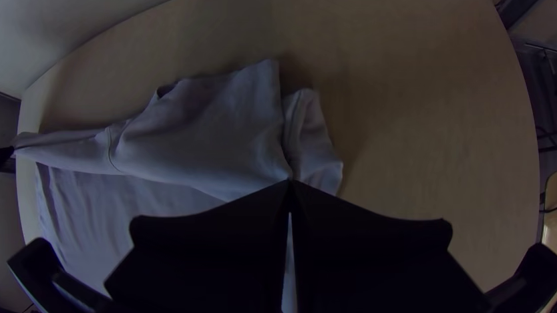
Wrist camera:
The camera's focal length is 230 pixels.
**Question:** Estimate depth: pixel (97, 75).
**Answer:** I'd estimate 10.2 in.

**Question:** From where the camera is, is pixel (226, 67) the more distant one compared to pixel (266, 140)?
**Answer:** yes

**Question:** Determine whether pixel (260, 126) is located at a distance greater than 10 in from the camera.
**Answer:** no

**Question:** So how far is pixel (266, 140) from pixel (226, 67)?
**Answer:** I get 3.9 in.

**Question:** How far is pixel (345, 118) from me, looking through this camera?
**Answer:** 7.7 in, roughly.

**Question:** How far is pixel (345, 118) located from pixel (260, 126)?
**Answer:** Around 3.0 in.

